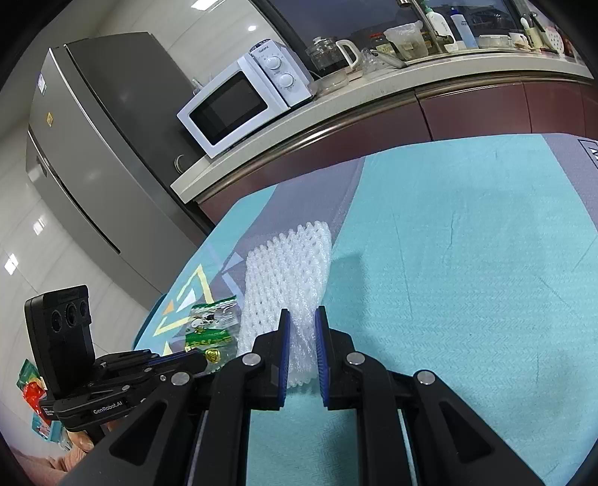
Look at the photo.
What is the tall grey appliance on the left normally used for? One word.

Refrigeration

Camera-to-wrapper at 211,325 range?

around 182 mm

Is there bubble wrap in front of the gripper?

Yes, there is a piece of bubble wrap in front of the gripper.

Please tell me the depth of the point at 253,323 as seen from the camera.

around 146 mm

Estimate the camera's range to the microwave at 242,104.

around 654 mm

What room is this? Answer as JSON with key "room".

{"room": "kitchen"}

